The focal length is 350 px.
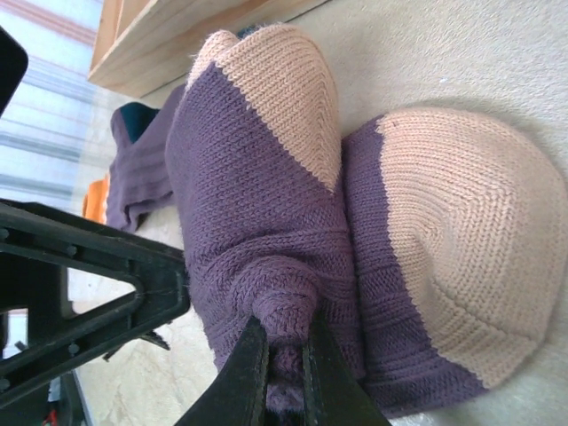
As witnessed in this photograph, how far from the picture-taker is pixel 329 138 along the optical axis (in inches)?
4.02

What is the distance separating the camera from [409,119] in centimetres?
9.6

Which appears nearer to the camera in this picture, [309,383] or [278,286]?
[309,383]

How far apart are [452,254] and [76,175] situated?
2.267ft

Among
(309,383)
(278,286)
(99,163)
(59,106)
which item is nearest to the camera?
(309,383)

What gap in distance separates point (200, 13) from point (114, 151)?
293mm

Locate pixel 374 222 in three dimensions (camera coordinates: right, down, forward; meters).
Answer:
(0.026, 0.003, 0.099)

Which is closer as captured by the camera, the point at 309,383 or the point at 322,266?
the point at 309,383

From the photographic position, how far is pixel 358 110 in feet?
0.409

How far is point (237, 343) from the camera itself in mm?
75

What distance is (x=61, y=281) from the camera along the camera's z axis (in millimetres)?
117

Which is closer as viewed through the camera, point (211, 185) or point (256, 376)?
point (256, 376)

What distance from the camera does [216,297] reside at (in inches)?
3.61

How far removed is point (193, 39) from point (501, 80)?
0.173 meters

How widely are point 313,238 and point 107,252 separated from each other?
0.055 m

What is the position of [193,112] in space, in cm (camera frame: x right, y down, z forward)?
(-2.4, -2.7, 9.7)

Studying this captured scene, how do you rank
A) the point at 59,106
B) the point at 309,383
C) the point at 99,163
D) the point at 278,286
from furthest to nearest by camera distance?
the point at 59,106 → the point at 99,163 → the point at 278,286 → the point at 309,383

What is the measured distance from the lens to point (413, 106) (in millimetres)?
108

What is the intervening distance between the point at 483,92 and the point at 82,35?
2.498 ft

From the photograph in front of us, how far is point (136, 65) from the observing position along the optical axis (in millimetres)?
266

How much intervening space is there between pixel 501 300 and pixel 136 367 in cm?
25.0

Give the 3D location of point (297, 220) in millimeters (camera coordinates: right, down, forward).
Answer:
(4, 3, 94)

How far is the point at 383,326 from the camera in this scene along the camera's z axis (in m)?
0.092
